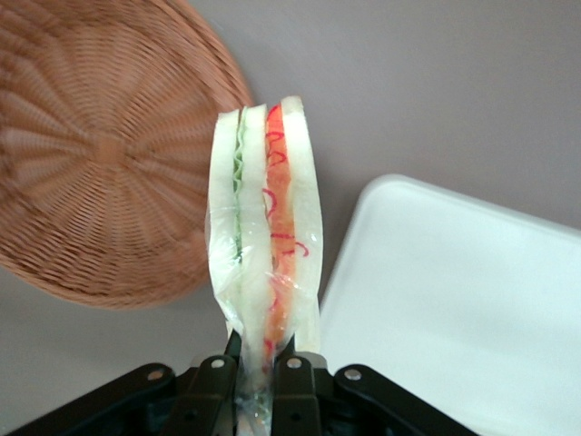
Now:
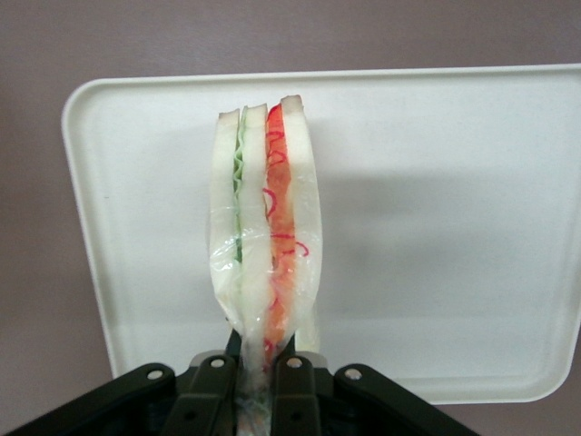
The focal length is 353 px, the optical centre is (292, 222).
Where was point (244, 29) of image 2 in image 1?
[501, 179]
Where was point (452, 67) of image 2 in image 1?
out of view
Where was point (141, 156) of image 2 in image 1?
[395, 229]
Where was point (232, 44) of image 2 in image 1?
[489, 185]
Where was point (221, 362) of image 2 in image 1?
on the gripper
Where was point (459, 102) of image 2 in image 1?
out of view
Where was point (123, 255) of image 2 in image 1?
[348, 286]
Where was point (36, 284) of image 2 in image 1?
hidden
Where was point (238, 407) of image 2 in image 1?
on the gripper
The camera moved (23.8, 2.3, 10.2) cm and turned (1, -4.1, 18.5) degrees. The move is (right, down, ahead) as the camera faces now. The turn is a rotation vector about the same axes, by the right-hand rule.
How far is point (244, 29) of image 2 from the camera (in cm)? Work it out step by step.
Match in image 1: (501, 179)
Lens distortion: small
Corrected for the turn = (501, 179) rotated by (-1, 4.1, -18.5) degrees = (510, 113)
Shift in x = 510 - 244 = 266 px
Pixels from centre = 510 - 292 = 218 px
Depth = (focal length · move right - pixels from centre · move ahead) / shift = (353 · 23.8 - 218 · 10.2) / 266 = (8401.4 - 2223.6) / 266 = 6177.8 / 266 = 23.2 cm
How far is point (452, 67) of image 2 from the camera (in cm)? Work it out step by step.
Match in image 1: out of view, so can't triangulate
Depth by eye ≈ 23.5 cm
